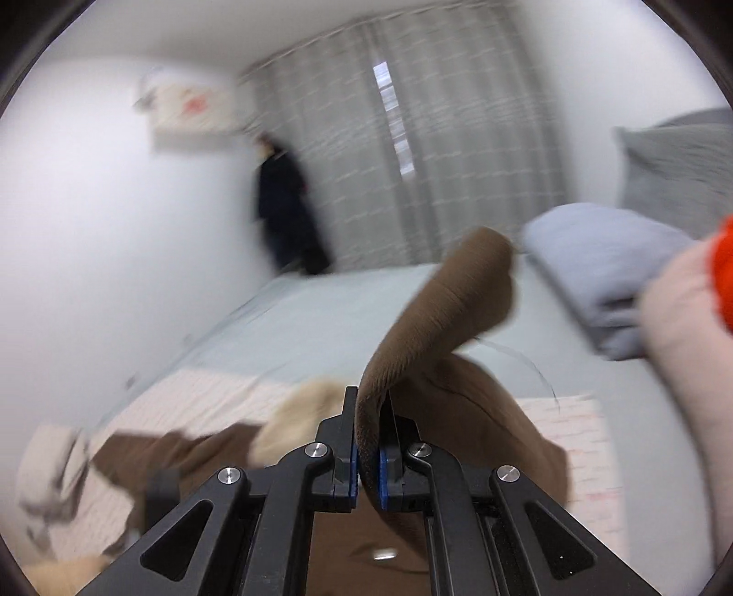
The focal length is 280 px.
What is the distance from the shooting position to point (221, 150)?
5.401 ft

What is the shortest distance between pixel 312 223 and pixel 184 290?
1134mm

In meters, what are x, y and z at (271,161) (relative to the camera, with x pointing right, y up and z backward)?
(-0.796, 1.296, -1.915)

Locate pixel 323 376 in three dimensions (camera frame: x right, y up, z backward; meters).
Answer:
(-0.105, -0.127, -0.625)

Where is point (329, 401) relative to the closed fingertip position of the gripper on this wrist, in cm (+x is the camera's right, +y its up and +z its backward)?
(-6.8, -9.9, -32.3)

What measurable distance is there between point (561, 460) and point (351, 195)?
2.134 meters

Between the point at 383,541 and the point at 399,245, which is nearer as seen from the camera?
the point at 383,541

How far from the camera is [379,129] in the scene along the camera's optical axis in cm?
171.8

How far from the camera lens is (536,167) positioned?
4.996 feet

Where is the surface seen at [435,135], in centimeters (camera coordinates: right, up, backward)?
(47.0, 132.3, -164.5)

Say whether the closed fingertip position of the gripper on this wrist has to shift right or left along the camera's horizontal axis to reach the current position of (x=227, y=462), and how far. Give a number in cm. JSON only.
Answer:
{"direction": "left", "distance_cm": 22.9}

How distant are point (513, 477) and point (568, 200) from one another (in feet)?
7.370

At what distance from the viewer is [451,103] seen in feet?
4.936

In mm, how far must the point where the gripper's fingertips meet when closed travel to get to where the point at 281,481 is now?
70

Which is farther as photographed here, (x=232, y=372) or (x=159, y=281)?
(x=159, y=281)

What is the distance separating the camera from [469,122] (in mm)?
1540

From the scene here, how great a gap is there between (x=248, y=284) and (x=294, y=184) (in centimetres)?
86.7

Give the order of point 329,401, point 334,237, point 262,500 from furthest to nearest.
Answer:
point 334,237 → point 329,401 → point 262,500

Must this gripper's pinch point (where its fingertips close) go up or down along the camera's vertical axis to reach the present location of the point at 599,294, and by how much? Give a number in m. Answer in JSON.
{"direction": "up", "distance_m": 0.090}

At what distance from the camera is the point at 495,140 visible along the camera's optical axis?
5.067ft

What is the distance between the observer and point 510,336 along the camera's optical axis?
0.588 meters

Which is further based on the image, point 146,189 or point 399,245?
point 399,245

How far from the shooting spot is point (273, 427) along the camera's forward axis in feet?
1.383

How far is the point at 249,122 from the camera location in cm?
181.0

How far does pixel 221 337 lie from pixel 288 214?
1.367 metres

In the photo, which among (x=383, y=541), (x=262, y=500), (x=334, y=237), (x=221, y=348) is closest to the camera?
(x=262, y=500)

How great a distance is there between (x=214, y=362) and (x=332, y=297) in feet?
1.730
